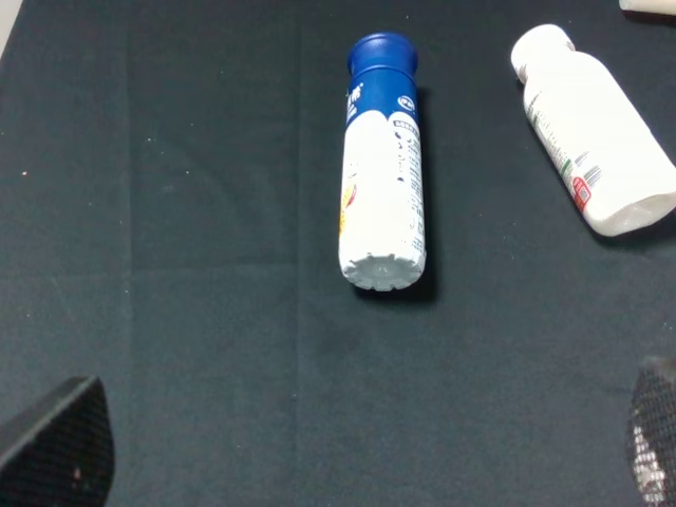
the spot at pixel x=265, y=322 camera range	38.3 centimetres
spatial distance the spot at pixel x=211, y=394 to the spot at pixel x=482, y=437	15.0 centimetres
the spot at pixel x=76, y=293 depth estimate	39.4 centimetres
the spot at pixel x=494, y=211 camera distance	42.1 centimetres
